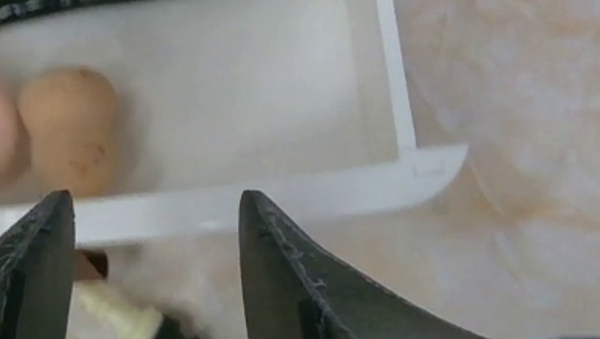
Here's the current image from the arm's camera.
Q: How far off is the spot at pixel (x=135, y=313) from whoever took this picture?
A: 259mm
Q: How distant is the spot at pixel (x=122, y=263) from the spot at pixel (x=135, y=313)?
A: 29mm
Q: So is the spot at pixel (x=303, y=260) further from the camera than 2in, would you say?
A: Yes
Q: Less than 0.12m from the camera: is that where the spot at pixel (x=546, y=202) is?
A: No
